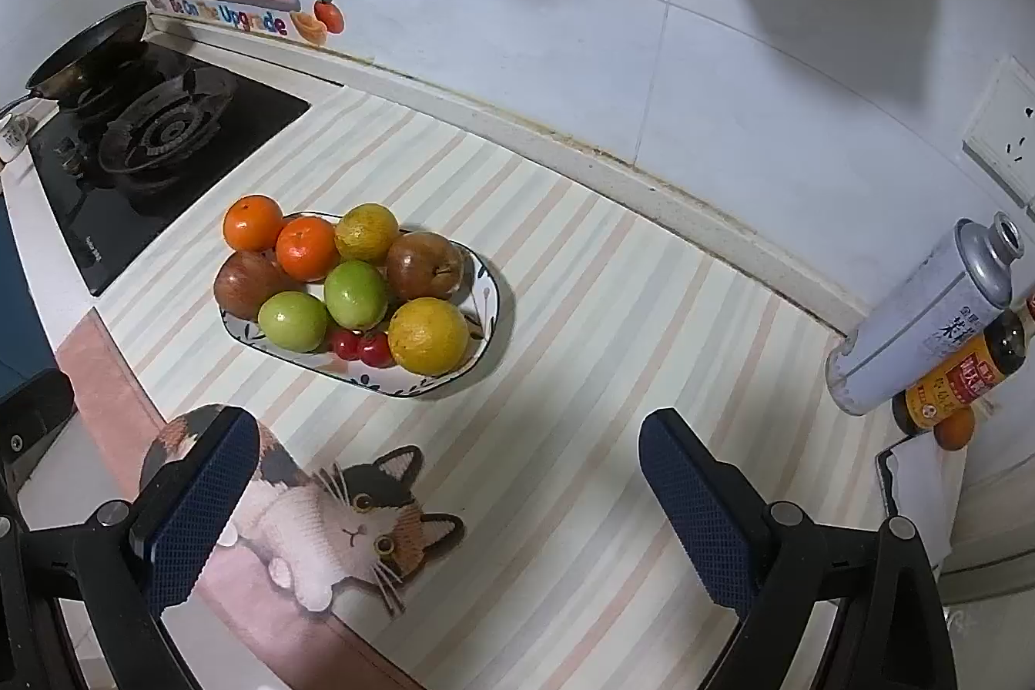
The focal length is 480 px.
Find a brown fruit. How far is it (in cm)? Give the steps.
Pixel: (422, 263)
Edges: (386, 268), (463, 263)
Apparent span = √((463 − 386)² + (268 − 263)²) = 77 px
Real span ≈ 6.6 cm
Depth = focal length × real span / apparent span = 480 × 6.6 / 77 = 41.1 cm
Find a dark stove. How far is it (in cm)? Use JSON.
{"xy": [127, 155], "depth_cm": 59.6}
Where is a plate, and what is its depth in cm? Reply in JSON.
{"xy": [478, 301], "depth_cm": 41.8}
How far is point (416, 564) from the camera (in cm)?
31.6
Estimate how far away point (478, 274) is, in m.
0.425
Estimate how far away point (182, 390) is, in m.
0.411
